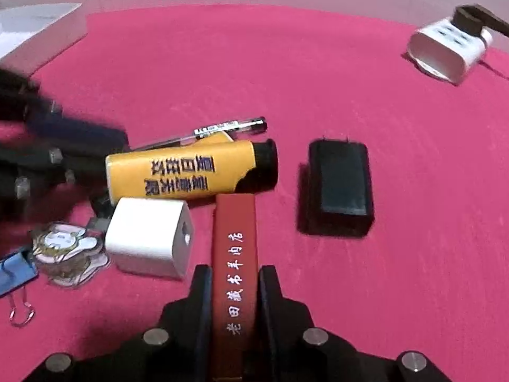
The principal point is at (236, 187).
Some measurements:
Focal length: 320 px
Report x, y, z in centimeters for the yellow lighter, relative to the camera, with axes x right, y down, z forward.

(-1.2, -1.0, 14.7)

